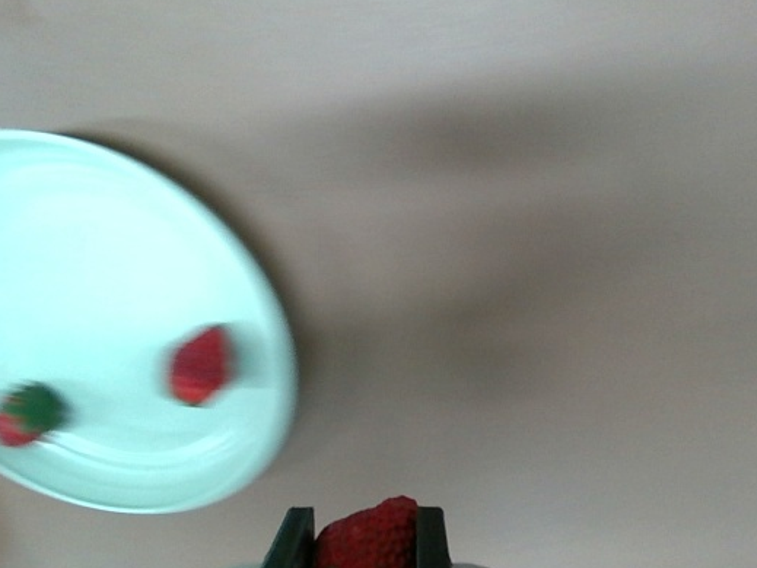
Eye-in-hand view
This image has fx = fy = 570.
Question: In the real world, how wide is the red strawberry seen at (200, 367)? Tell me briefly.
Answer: Somewhere near 3.5 centimetres.

